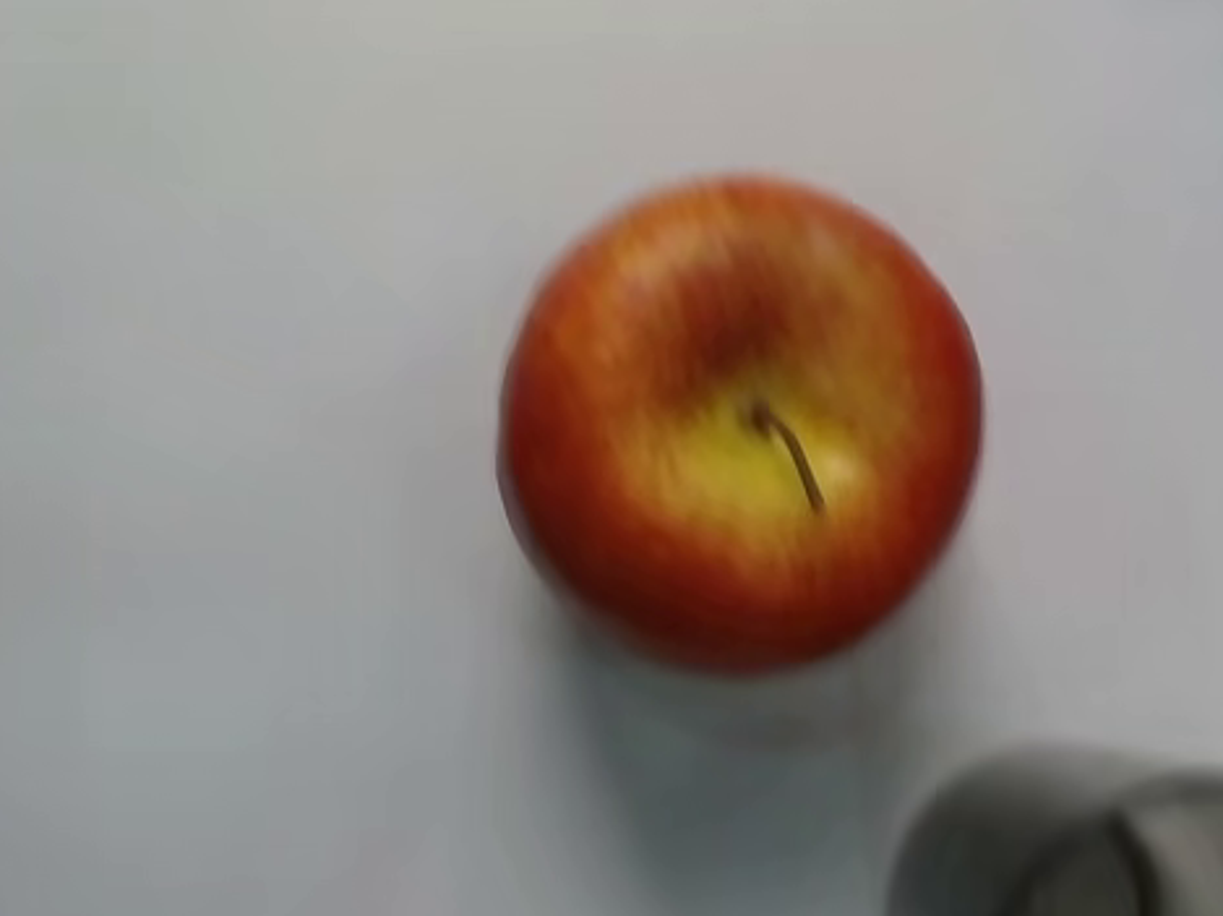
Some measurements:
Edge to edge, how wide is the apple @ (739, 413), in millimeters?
74 mm
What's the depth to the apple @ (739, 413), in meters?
0.237 m
